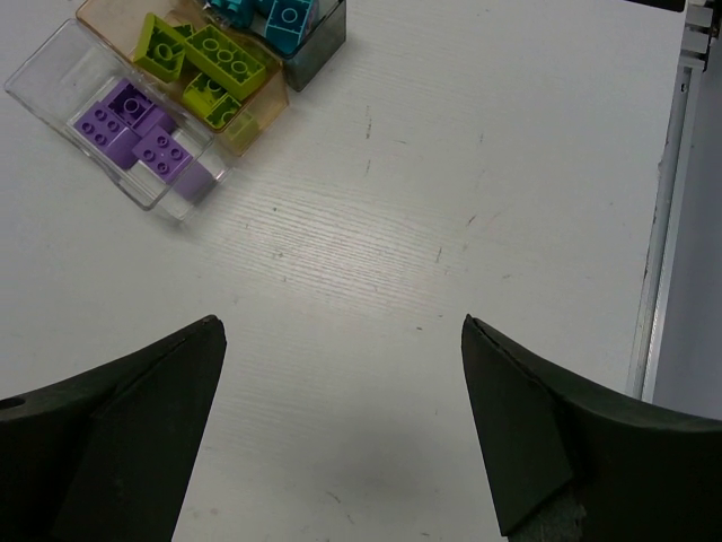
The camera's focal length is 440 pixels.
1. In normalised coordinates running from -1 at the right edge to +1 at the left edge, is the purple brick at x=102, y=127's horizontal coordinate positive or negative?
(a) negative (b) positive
b
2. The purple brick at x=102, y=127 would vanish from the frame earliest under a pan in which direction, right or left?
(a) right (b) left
a
